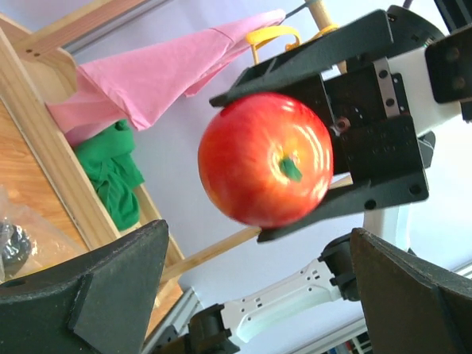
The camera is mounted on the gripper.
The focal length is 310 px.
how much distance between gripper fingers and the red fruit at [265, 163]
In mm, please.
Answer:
roughly 33 millimeters
